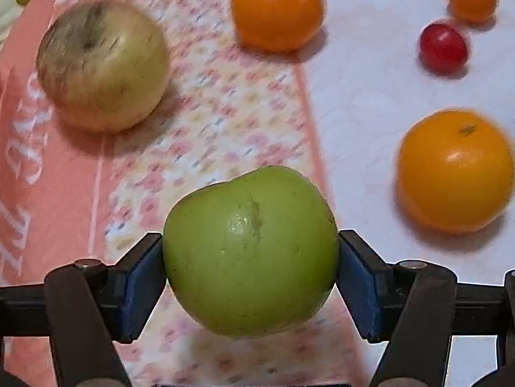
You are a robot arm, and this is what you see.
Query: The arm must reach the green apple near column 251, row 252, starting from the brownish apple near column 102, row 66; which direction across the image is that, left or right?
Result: right
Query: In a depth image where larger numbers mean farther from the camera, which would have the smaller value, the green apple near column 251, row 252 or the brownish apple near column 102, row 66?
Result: the green apple
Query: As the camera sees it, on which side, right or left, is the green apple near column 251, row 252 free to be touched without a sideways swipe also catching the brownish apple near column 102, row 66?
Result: right
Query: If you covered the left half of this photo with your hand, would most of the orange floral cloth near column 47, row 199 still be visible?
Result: no
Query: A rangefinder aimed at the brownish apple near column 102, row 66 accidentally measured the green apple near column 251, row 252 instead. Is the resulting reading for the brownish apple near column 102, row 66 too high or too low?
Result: too low
